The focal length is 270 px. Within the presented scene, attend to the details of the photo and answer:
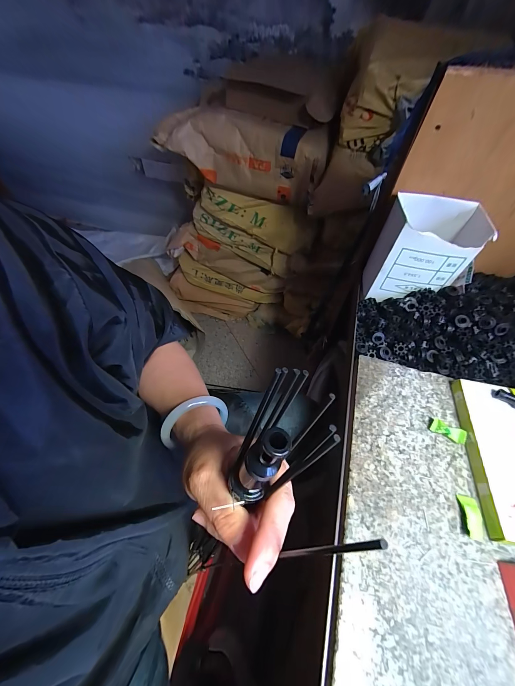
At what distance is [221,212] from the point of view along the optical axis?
39.31 inches

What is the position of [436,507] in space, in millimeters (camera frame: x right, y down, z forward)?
(191, 176, 284)

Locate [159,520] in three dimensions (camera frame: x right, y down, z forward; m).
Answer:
(-0.099, 0.180, 0.269)

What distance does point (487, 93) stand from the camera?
0.302 meters

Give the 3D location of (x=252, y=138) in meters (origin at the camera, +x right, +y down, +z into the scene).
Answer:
(-0.014, -0.613, 0.796)

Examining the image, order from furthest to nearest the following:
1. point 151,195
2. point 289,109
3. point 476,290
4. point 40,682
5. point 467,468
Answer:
point 151,195 > point 289,109 > point 476,290 > point 467,468 > point 40,682

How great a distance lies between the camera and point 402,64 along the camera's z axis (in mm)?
750

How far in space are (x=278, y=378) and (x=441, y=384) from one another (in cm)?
35.6

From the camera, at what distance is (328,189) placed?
78.2cm

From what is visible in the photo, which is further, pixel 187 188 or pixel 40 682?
pixel 187 188

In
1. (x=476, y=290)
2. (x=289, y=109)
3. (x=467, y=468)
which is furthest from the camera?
(x=289, y=109)

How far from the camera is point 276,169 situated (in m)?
0.813

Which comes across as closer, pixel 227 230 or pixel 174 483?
pixel 174 483

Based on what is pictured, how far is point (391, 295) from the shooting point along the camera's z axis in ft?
1.510

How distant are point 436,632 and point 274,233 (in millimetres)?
1006

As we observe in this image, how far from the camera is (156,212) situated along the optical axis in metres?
1.750

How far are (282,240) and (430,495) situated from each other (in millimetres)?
901

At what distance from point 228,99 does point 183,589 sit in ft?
4.149

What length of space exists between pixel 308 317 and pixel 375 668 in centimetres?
110.3

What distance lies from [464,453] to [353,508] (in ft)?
0.515

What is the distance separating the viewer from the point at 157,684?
0.339 metres

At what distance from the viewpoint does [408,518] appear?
0.277 meters

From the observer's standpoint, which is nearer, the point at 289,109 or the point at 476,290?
the point at 476,290
